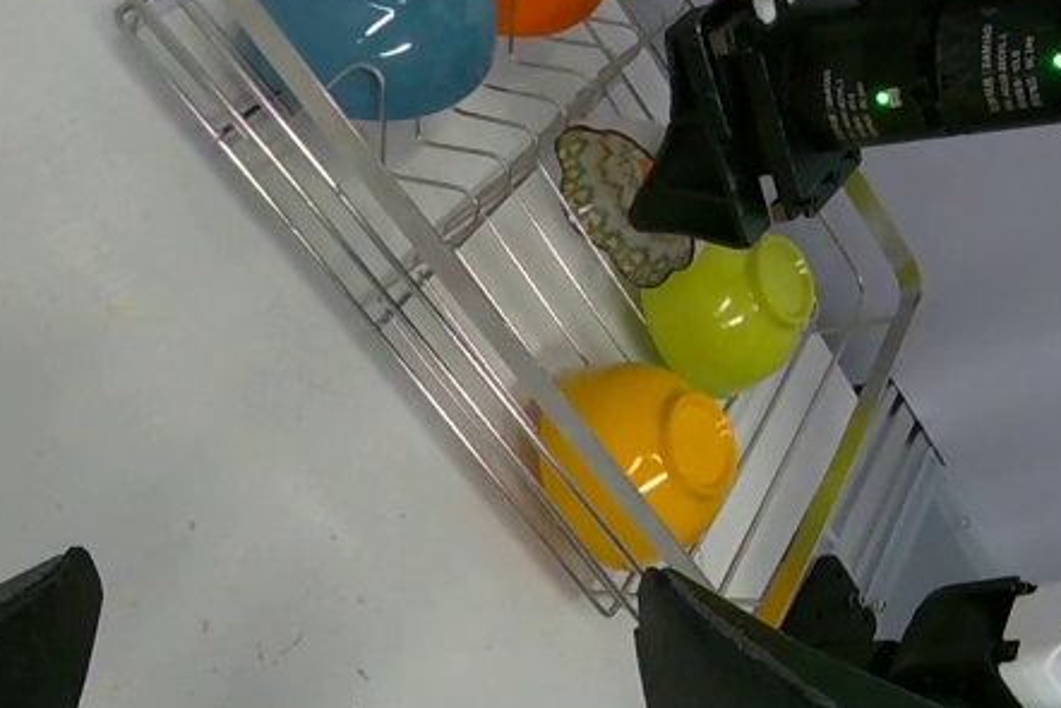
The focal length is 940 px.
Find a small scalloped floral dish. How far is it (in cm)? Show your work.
Location: (603, 183)
Opposite edges: (579, 122), (661, 285)
Span in pixels = √((661 - 579)² + (285 - 122)²) = 182 px
Real span ≈ 9.8 cm
Distance from the camera = focal length · real span / span in pixels = 940 · 9.8 / 182 = 50.6 cm
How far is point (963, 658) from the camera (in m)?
0.477
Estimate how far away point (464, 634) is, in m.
0.459
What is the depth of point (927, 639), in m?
0.505
